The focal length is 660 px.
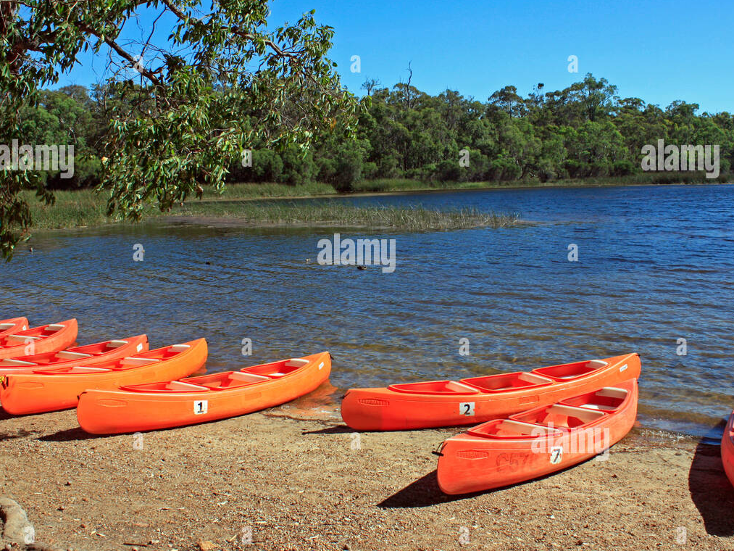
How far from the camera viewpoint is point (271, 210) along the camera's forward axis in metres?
42.4

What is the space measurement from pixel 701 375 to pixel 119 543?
30.1 ft

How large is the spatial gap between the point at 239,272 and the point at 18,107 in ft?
51.4

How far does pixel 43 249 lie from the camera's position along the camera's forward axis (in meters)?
28.1

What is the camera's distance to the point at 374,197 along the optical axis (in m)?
72.6

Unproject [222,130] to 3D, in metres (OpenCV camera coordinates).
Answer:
(-1.52, -1.52, 6.89)

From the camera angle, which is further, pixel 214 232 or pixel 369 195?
pixel 369 195

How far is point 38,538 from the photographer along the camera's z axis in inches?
195

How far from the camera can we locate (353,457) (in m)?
7.35

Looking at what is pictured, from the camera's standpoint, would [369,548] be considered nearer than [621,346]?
Yes

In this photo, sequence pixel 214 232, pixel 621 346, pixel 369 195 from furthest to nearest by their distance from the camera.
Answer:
pixel 369 195
pixel 214 232
pixel 621 346

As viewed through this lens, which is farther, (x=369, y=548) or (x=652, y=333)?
(x=652, y=333)

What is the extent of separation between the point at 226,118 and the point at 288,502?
13.3 ft

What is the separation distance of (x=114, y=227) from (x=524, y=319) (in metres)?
29.1

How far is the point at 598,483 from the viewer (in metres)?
6.71

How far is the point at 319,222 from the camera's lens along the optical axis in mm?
38615

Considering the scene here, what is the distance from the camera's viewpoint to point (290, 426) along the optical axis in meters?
8.56

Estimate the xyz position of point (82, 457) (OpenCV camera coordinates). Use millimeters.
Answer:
(-3154, 2024, 7220)

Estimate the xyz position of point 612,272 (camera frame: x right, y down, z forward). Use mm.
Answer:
(7957, -101, 21465)

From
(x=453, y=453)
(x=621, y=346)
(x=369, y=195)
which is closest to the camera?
(x=453, y=453)

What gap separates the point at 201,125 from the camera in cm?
642

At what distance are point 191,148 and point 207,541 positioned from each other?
11.9 ft

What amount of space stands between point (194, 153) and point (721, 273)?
63.7 ft
